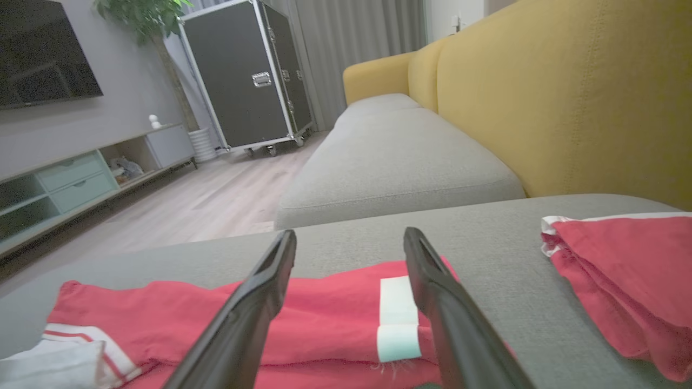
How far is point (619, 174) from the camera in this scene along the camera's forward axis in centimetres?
43.5

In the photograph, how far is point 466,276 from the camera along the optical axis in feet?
0.812

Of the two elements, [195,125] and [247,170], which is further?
[195,125]

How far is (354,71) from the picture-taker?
252.9 centimetres

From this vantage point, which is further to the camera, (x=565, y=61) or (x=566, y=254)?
(x=565, y=61)

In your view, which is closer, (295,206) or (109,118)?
(295,206)

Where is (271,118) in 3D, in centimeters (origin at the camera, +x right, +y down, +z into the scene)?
(-71.1, -92.7, 250.9)

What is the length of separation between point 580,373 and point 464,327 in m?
0.166

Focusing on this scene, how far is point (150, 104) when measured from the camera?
108.30 inches

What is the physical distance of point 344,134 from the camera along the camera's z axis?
1.080 meters

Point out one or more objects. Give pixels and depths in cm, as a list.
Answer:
- garment (325, 313): 21.7 cm

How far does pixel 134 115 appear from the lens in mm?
2565

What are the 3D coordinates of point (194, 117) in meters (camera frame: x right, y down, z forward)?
(-1.764, -1.150, 3.069)

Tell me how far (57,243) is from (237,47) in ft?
6.532

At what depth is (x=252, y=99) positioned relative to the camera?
8.011ft

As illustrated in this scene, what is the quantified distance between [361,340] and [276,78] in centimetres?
260.5

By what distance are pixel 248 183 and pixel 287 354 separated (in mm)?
1991

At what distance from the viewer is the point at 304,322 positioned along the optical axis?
20.6 cm
